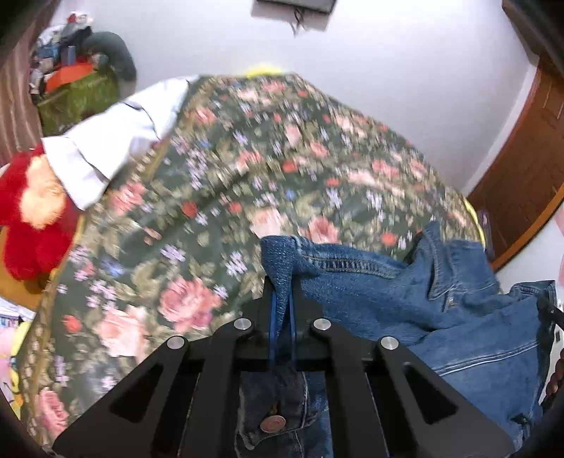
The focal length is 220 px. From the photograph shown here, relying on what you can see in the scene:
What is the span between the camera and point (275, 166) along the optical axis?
340 mm

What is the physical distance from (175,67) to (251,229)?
52.21 inches

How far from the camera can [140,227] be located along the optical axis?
20.4 cm

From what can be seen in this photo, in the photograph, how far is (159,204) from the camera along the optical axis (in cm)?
22.4

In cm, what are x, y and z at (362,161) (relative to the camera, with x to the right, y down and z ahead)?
(15.2, -12.6, 38.4)

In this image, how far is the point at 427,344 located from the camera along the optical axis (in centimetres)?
14.2

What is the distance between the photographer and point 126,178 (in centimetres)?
25.2

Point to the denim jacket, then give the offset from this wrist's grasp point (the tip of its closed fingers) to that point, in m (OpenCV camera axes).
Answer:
(416, 299), offset (0.120, 0.031, 0.030)

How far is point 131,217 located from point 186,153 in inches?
5.89

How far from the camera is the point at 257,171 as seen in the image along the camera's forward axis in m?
0.320

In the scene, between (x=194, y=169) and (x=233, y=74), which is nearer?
(x=194, y=169)

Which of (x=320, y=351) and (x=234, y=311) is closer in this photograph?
(x=320, y=351)

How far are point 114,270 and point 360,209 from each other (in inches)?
12.18

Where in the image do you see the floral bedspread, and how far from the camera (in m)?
(219, 197), 0.278 m

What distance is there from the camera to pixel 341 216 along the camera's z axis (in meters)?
0.275

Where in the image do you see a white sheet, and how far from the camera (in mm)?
(116,134), 294 mm

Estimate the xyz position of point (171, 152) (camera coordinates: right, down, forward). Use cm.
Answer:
(-18.0, -12.1, 30.2)

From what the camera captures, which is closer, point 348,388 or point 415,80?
point 348,388

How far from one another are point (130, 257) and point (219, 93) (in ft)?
1.411

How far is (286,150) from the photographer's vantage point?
414 mm
